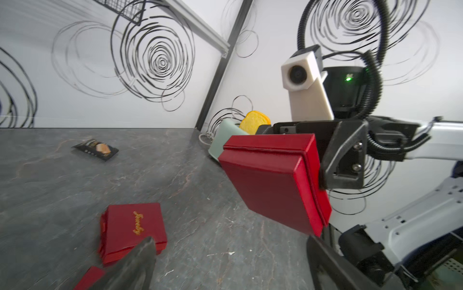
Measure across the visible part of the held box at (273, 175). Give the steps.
True span ≈ 8.6 cm
Endpoints: (273, 134), (275, 220)
Span in the image = √((275 − 273)² + (220 − 134)²) = 86 px
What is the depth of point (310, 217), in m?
0.131
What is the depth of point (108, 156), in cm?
41.1
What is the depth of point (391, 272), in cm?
32.6
